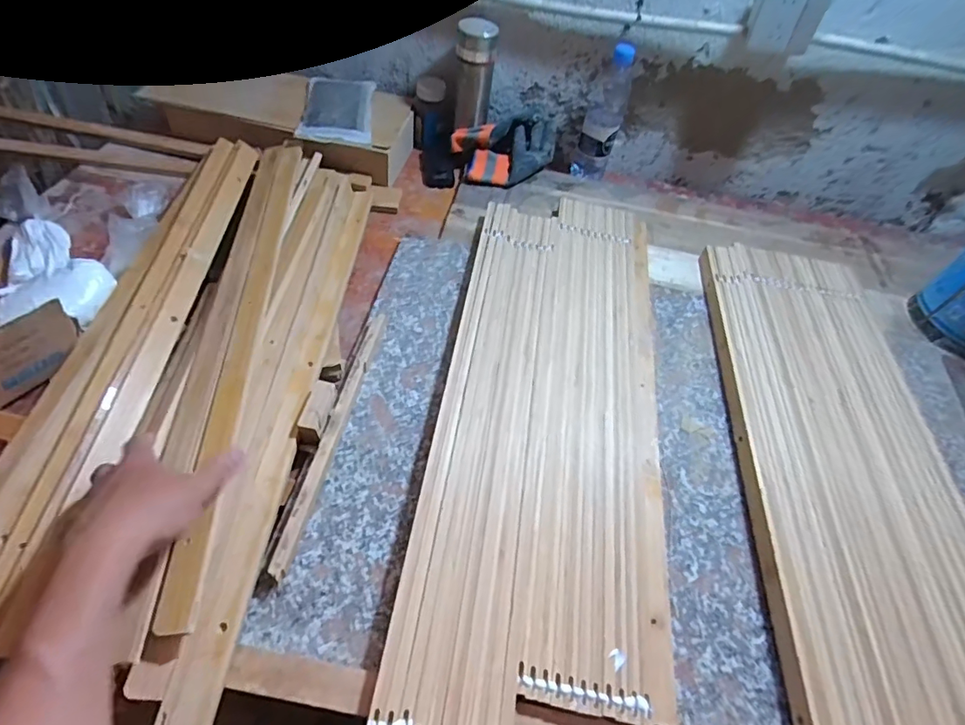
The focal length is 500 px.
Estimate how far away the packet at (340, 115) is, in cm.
83.9
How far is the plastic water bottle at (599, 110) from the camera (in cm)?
87.2
